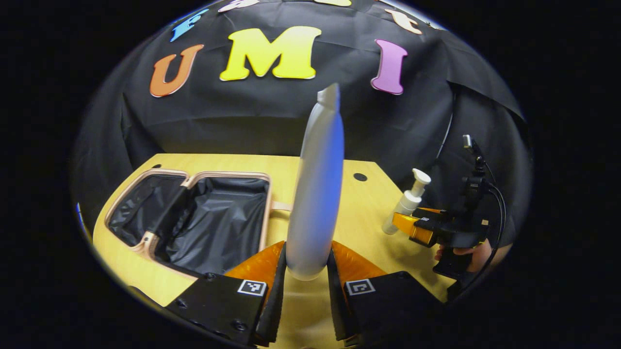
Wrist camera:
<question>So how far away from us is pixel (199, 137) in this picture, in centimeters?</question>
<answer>around 49.6 cm</answer>
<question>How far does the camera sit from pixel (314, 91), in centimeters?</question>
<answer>around 44.5 cm</answer>
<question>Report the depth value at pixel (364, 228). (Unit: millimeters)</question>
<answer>around 331 mm</answer>
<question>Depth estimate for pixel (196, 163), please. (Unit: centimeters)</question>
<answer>around 48.4 cm</answer>
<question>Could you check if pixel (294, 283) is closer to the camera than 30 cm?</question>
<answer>yes</answer>
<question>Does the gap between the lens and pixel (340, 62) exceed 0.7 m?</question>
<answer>no</answer>
